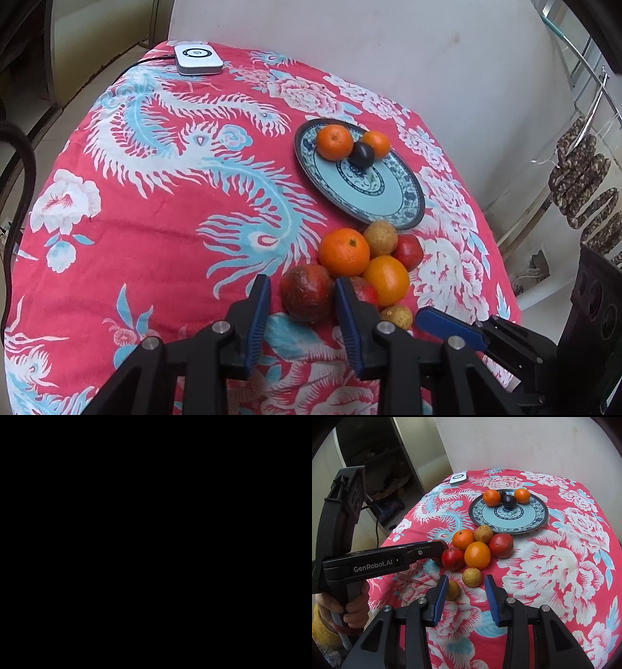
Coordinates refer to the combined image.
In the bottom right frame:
the red flowered cloth @ x=563, y=562 / the small tan fruit @ x=472, y=577 distance ... 12.5 centimetres
the point at x=429, y=483–the point at x=403, y=577 distance ... 154.1 centimetres
real distance the point at x=456, y=478 to the point at x=482, y=478 ... 8.9 centimetres
closer to camera (the point at x=482, y=478 vs the red flowered cloth @ x=563, y=562) ... the red flowered cloth @ x=563, y=562
far object the point at x=456, y=478 vs the small tan fruit @ x=472, y=577 ... the point at x=456, y=478
the point at x=429, y=483 depth from viewpoint ... 136.4 centimetres
Euclidean distance the point at x=446, y=605 to the point at x=452, y=447 ... 52.5 centimetres
